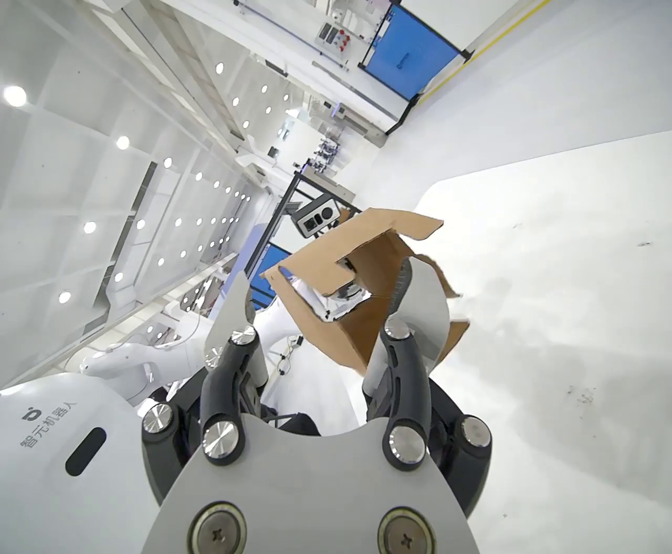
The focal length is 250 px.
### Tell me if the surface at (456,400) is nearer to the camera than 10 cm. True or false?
false

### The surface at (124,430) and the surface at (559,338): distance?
58.2 cm

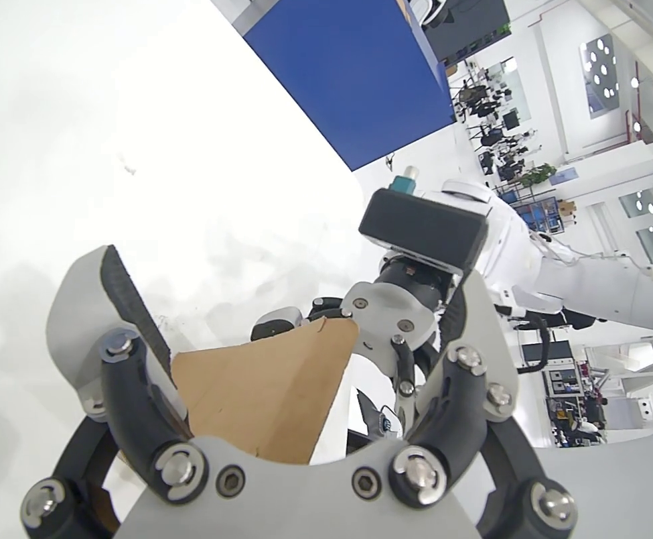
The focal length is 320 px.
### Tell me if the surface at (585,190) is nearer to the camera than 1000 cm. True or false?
true

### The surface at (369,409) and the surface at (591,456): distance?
72.1 cm

